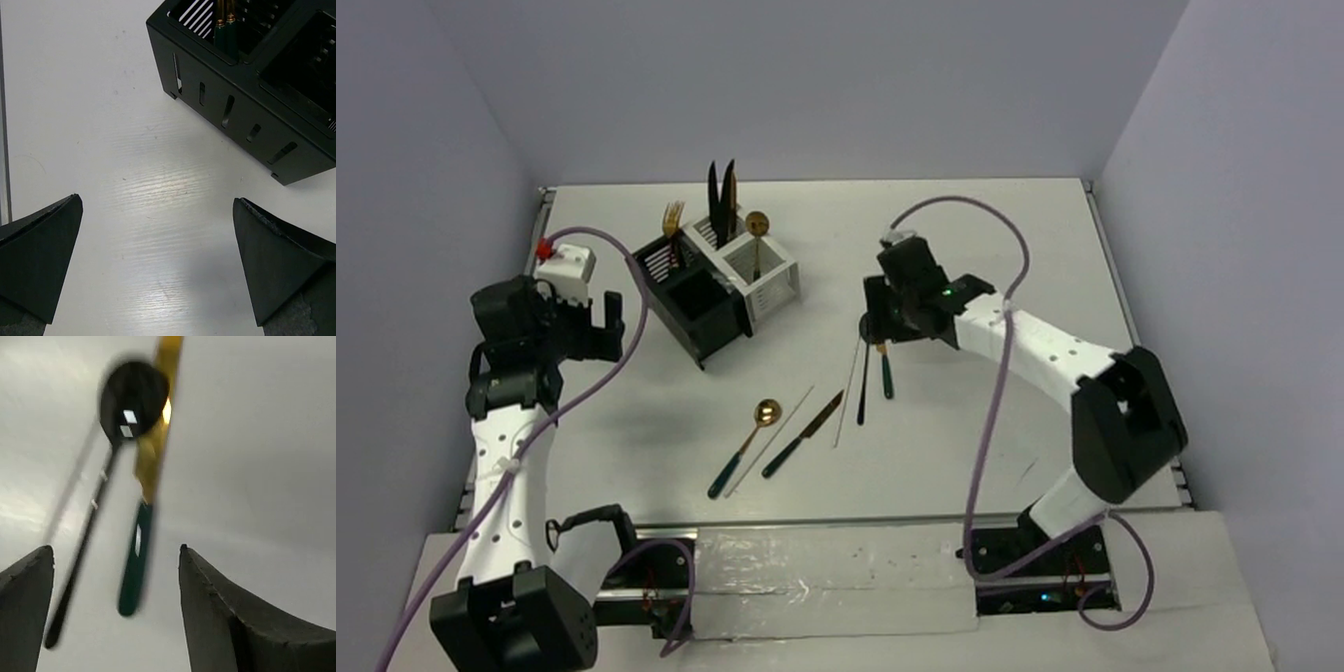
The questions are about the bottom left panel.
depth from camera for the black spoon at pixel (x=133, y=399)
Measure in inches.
8.5 inches
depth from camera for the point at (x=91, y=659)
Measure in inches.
10.7 inches
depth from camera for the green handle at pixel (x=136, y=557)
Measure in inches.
9.9 inches
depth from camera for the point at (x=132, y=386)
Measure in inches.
8.4 inches
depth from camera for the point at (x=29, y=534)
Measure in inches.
10.0 inches
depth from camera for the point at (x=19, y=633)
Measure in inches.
4.0 inches
